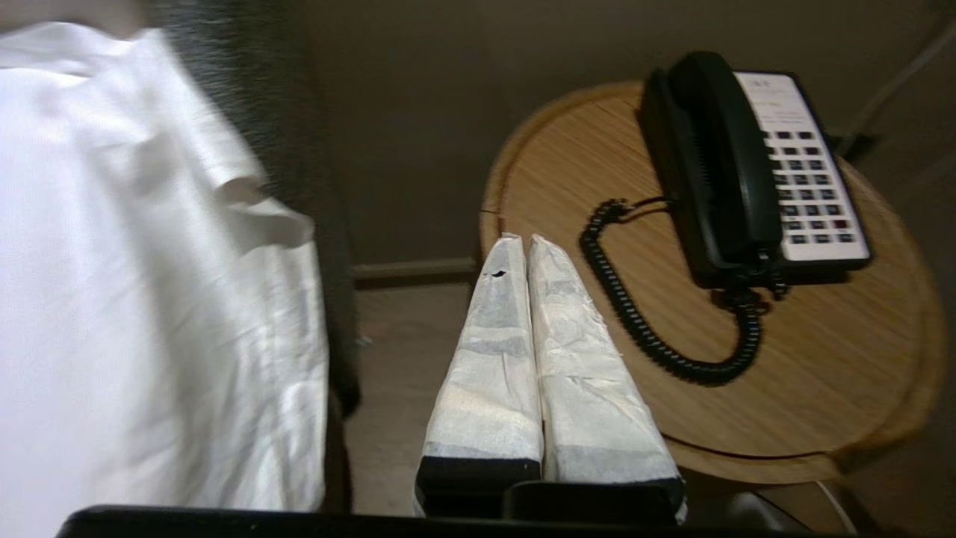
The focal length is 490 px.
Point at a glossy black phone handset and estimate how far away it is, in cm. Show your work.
Position in the image: (708, 154)
Edges: (644, 352), (752, 109)
Size in the image = √((752 − 644)² + (352 − 109)²) = 266 px
Physical size ≈ 21.1 cm
Distance = focal length × physical size / size in the image = 490 × 21.1 / 266 = 38.9 cm
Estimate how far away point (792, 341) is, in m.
0.382
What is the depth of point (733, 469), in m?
0.321
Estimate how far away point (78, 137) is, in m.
0.251
